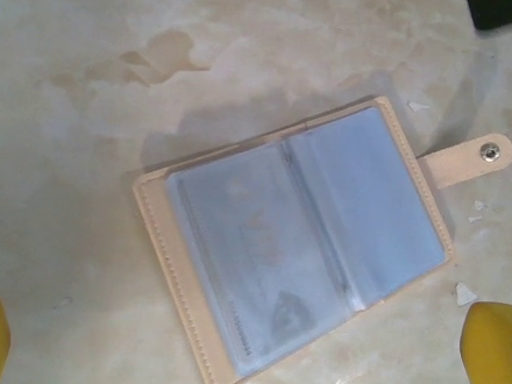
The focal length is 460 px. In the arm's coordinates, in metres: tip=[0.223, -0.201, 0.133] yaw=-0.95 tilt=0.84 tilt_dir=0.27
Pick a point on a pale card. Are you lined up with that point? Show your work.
Pale card: pixel (244, 247)
Spot straight below the gripper: (136, 313)
Gap right in the image ≈ 0.049 m
Gap up in the image ≈ 0.030 m
Image right, in the arm's axes = (cos(yaw), sin(yaw)) = (cos(-0.95), sin(-0.95)) = (0.582, -0.813)
Image up, in the arm's axes = (-sin(yaw), cos(yaw)) = (0.813, 0.582)
Move = gap right · image right + gap up · image up = 0.049 · (0.582, -0.813) + 0.030 · (0.813, 0.582) = (0.053, -0.022) m
New position = tip + move = (0.223, -0.201) + (0.053, -0.022) = (0.276, -0.223) m
Distance to move = √(0.053² + (-0.022)²) = 0.057 m
Lined up (within 0.02 m)? 0.057 ≥ 0.02, so no
